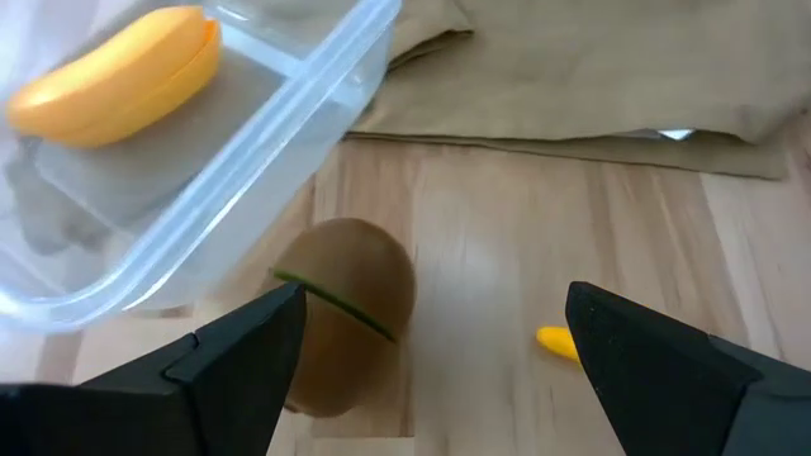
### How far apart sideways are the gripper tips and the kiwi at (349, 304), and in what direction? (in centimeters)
Left 2.7 cm

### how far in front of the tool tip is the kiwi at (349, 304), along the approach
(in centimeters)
About 1.0 cm

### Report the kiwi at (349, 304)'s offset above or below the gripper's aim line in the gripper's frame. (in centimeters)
Down 0.6 cm

